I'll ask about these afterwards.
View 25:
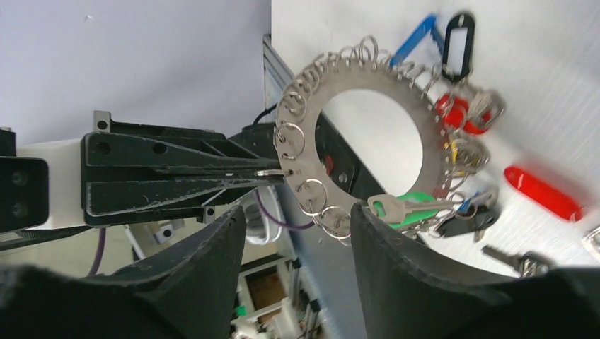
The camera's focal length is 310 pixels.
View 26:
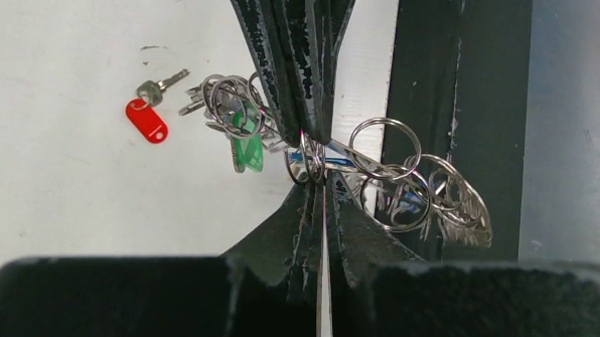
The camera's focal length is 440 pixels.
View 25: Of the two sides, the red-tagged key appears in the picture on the right.
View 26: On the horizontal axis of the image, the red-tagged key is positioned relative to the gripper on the left.
